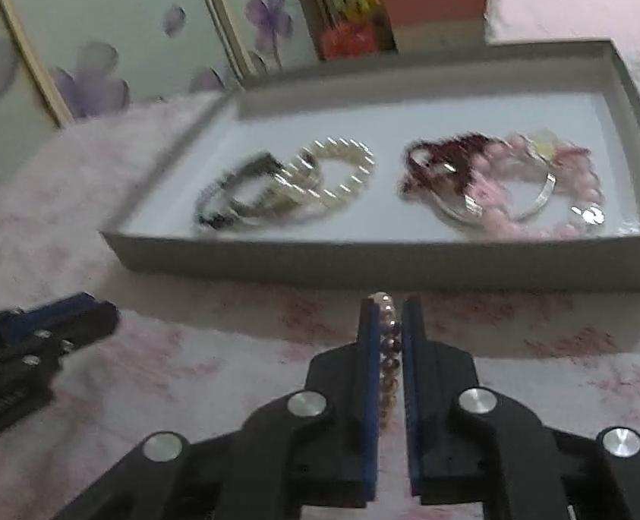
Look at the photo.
Give me the depth of point [402, 443].
Answer:
16.4 centimetres.
Do you think point [553, 395] or point [342, 284] is closer to the camera?
Answer:
Point [553, 395].
What's the camera's distance to point [130, 11]?
Answer:
114.6 centimetres.
Which is the more distant of point [114, 190] and point [285, 54]?
Answer:
Point [285, 54].
